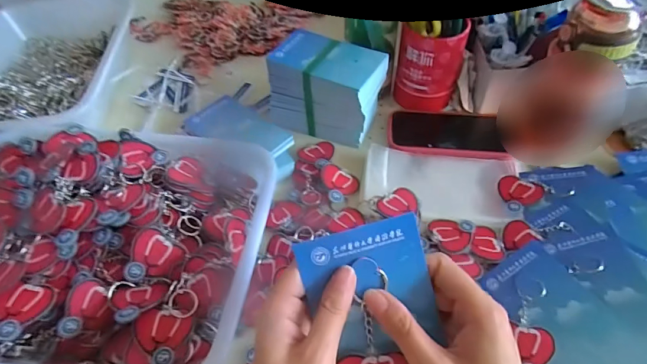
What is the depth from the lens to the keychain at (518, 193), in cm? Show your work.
Opposite edges: (497, 182), (542, 198)
Real size across the view ≈ 5.7 cm
Size in pixels = √((542 - 497)² + (198 - 182)²) = 48 px
Focal length ≈ 390 px
Distance = focal length × real size / size in pixels = 390 × 5.7 / 48 = 46.3 cm
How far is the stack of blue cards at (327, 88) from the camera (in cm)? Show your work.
Opposite edges: (266, 57), (380, 90)
Real size across the view ≈ 16.0 cm
Size in pixels = √((380 - 266)² + (90 - 57)²) = 119 px
Distance = focal length × real size / size in pixels = 390 × 16.0 / 119 = 52.4 cm
